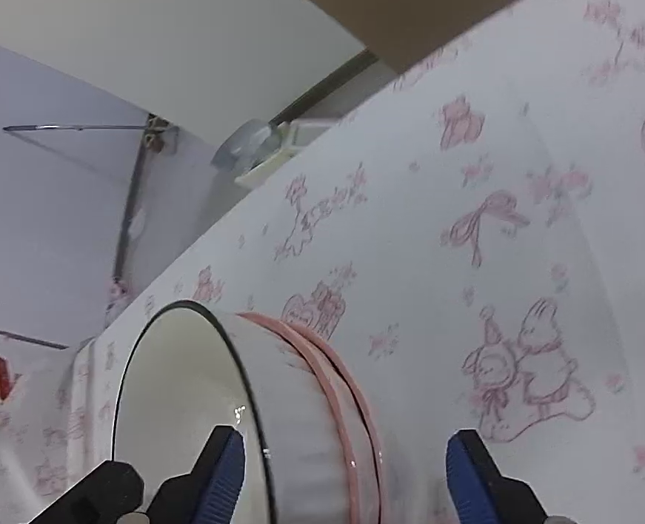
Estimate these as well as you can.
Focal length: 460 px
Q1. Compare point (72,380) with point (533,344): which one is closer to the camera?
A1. point (533,344)

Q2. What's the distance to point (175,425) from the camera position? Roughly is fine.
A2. 17 cm

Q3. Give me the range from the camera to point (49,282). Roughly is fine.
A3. 226 cm

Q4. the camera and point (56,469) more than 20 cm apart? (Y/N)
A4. Y

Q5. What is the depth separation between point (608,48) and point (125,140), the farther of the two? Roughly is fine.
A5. 280 cm

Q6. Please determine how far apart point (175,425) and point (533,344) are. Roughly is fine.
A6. 14 cm

